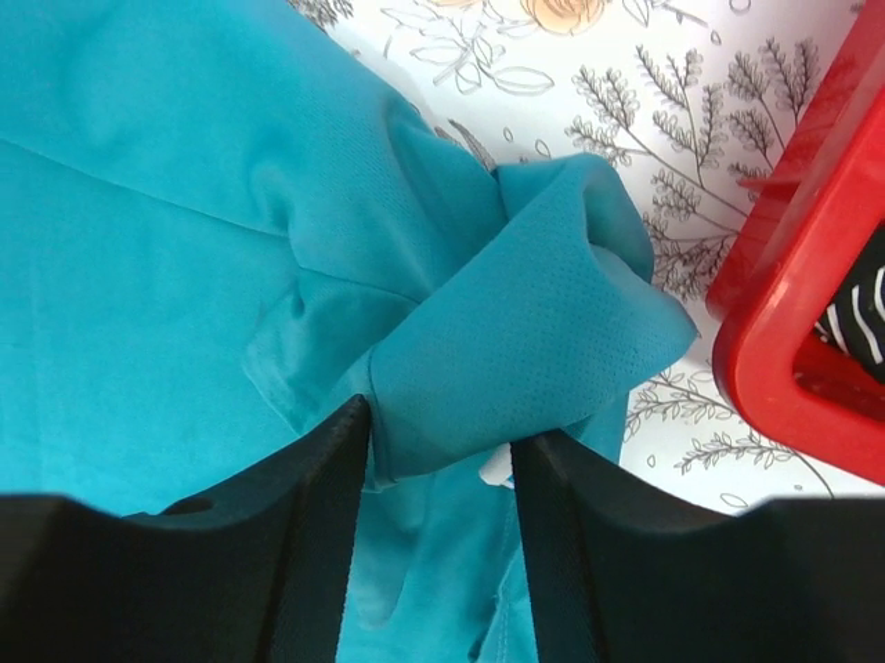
A vertical line starts at the photo's centre and slides sideways. To reach a side edge without ever crossing the teal cloth near (244, 241), which way should it slide, left or right?
right

Where would you grab the teal cloth near (244, 241), its left or right side, to pull it out toward the nearest side edge of the image?
left

